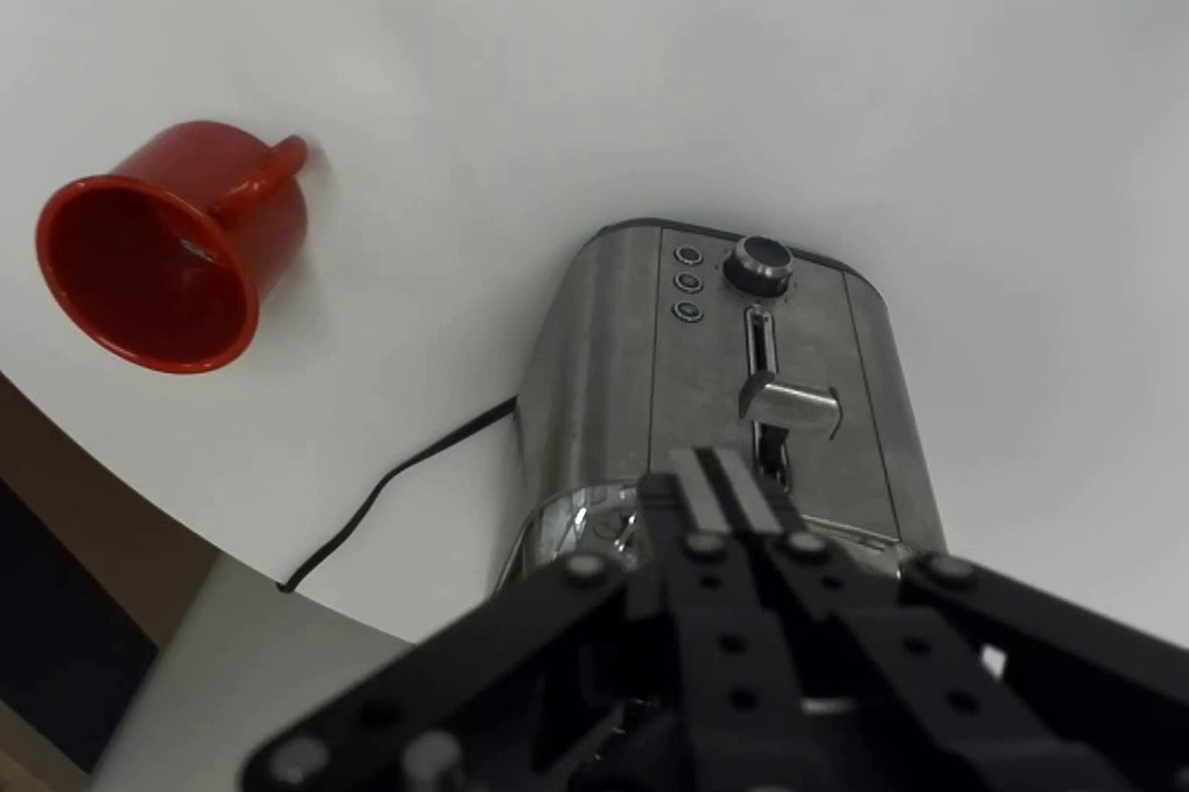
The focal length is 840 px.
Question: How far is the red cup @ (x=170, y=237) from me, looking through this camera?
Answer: about 0.402 m

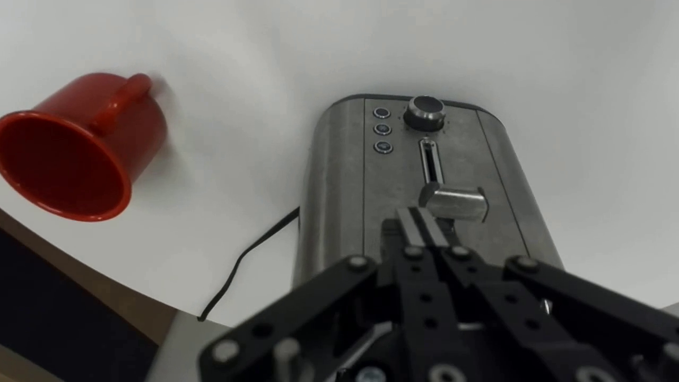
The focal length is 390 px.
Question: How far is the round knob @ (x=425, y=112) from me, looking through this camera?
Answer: about 0.254 m

